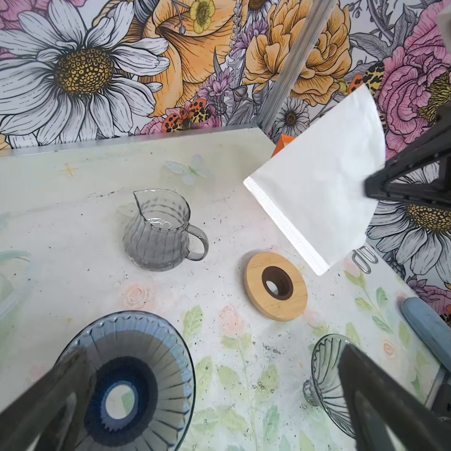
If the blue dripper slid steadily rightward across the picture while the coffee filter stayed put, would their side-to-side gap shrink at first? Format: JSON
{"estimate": "yes"}

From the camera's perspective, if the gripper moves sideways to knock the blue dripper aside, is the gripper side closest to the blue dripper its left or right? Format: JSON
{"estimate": "left"}

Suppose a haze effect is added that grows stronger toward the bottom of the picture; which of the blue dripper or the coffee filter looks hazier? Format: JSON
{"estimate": "the blue dripper"}

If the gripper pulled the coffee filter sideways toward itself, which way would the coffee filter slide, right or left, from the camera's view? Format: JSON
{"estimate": "left"}

